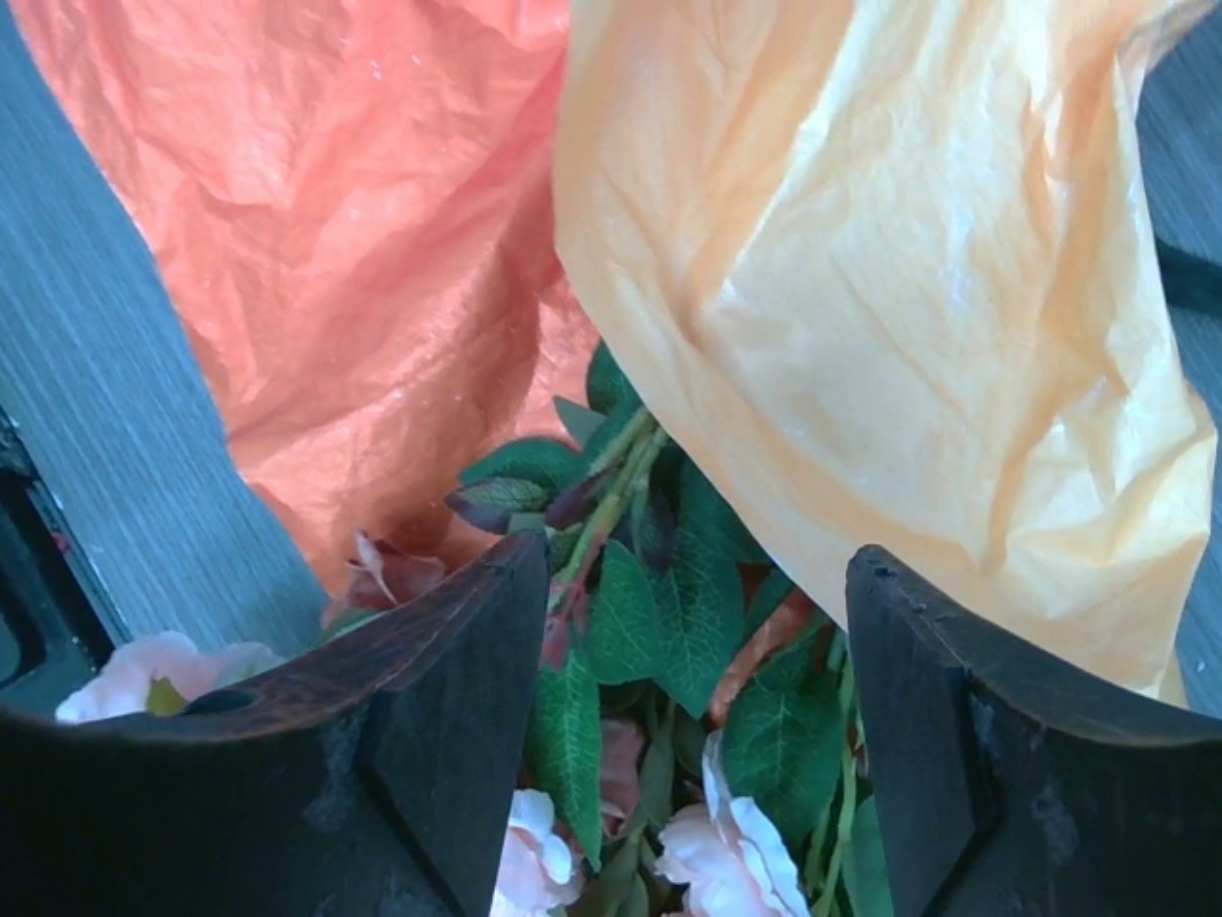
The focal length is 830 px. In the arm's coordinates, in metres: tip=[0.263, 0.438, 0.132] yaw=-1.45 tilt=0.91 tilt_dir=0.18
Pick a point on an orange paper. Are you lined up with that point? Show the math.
Orange paper: pixel (319, 132)
Spot straight below the gripper: (716, 531)
Error right in the image ≈ -0.125 m
Error up in the image ≈ 0.121 m
Image right, in the arm's axes = (cos(yaw), sin(yaw)) = (cos(-1.45), sin(-1.45)) = (0.121, -0.993)
Image up, in the arm's axes = (-sin(yaw), cos(yaw)) = (0.993, 0.121)
Move = error right × image right + error up × image up = -0.125 × (0.121, -0.993) + 0.121 × (0.993, 0.121) = (0.105, 0.139) m
New position = tip + move = (0.263, 0.438) + (0.105, 0.139) = (0.368, 0.577) m
Length of the move = √(0.105² + 0.139²) = 0.174 m
Lined up (within 0.02 m)? 0.174 ≥ 0.02, so no
